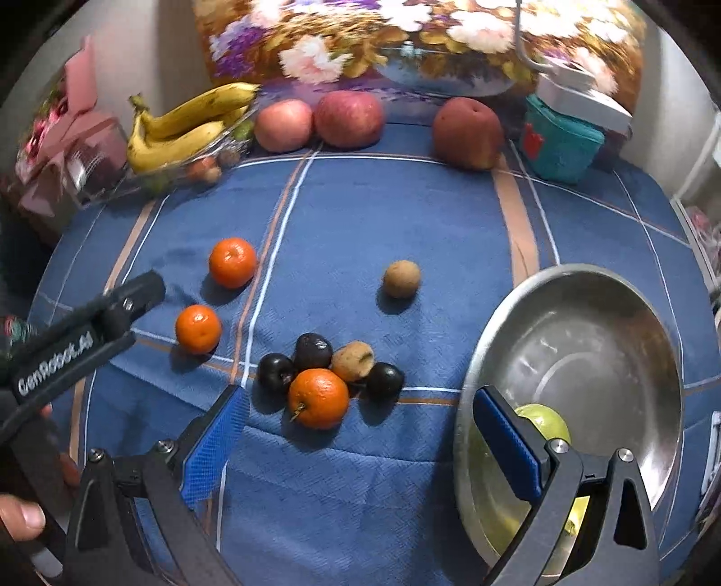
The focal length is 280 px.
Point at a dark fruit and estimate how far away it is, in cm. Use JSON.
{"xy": [314, 350], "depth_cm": 16.5}
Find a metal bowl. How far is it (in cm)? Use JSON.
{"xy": [574, 341], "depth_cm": 16.4}
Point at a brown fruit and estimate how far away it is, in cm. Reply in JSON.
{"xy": [469, 137], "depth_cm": 20.3}
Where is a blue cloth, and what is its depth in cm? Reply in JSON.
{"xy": [356, 503], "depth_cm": 13.9}
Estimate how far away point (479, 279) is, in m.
0.19
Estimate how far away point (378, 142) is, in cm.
27.0
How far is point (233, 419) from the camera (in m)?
0.10
